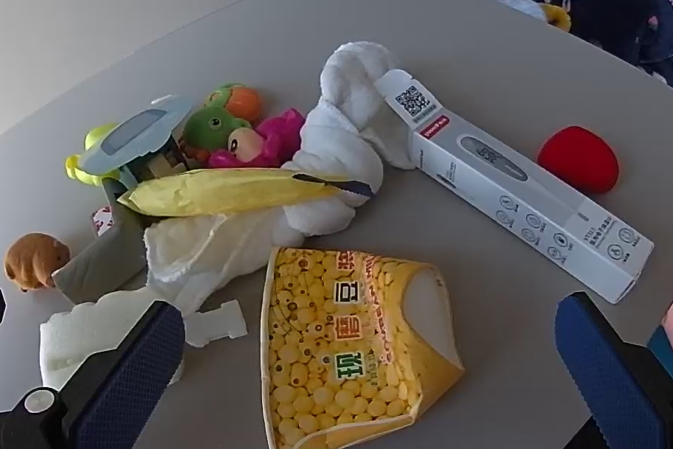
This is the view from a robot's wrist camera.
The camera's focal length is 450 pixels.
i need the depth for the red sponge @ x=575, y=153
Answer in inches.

9.3in

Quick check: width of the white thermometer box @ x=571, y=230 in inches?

1.4in

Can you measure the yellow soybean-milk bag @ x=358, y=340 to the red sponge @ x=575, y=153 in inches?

6.1in

